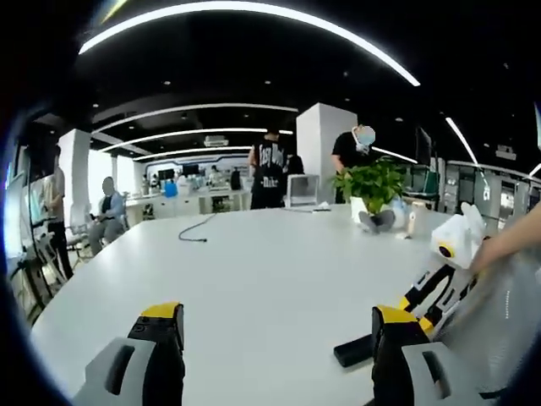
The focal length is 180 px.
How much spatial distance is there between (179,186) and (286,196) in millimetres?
2122

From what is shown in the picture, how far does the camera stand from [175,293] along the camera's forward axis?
298 mm

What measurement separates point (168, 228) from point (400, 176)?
1.121m

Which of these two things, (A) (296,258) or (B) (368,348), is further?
(A) (296,258)

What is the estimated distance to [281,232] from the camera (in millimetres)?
716

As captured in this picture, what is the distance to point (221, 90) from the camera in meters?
2.525

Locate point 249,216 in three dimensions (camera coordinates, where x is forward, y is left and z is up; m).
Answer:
(0.997, 0.168, 0.009)

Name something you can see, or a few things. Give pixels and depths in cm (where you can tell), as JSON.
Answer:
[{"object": "bare worktop", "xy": [254, 271], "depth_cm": 41.3}, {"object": "green potted plant", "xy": [372, 188], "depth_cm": 71.2}, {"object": "thin black cable", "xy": [204, 240]}]

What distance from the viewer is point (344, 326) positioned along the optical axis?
228 mm

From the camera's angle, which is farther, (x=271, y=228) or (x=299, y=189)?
(x=299, y=189)

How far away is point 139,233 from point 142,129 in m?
4.894

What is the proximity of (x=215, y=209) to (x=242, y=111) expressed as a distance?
2542mm

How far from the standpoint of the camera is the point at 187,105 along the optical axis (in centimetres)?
282.3

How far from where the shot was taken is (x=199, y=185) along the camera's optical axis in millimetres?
4304

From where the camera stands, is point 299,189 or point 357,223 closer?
point 357,223

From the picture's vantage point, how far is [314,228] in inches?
29.59

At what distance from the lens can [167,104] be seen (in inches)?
100.75

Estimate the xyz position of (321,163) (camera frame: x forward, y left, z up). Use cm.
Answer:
(316.2, -77.7, 102.0)
